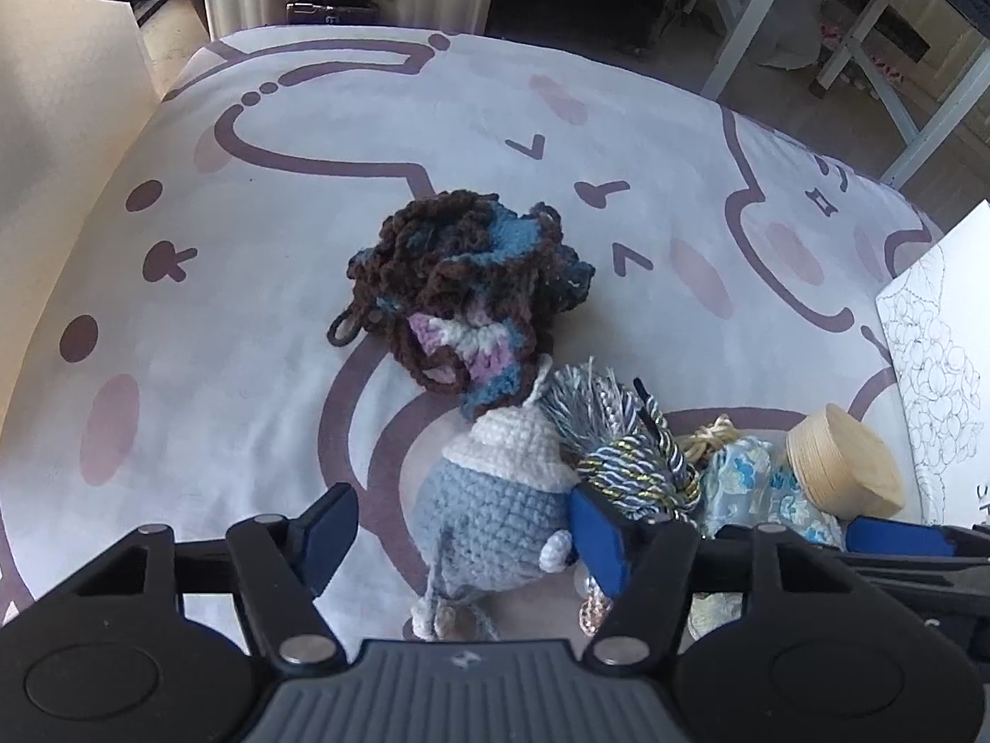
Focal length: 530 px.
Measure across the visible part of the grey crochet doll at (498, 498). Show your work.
True size: about 4.4 cm
Endpoints: (416, 499), (567, 498)
Apparent size = sqrt((567 - 416)^2 + (499 - 498)^2) = 151 px
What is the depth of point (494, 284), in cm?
16.9
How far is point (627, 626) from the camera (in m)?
0.065
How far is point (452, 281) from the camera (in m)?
0.167
